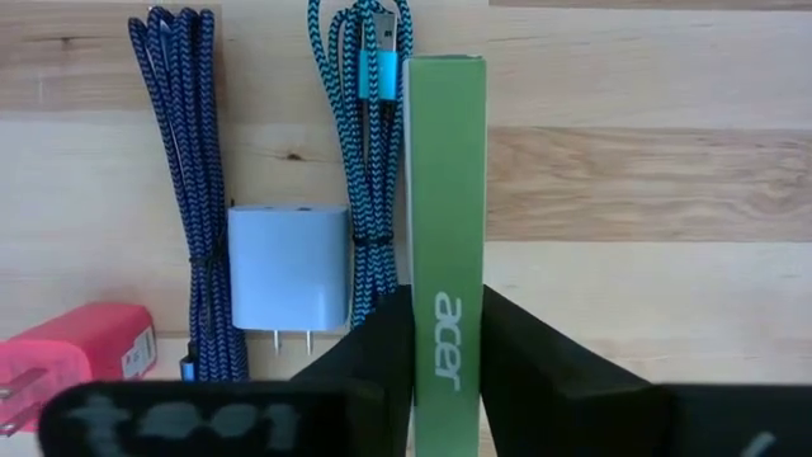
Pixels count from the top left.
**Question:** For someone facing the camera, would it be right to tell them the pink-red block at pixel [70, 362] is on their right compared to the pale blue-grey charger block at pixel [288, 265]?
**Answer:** yes

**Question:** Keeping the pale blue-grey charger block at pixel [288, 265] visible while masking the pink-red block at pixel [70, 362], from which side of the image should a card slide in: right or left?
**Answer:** left

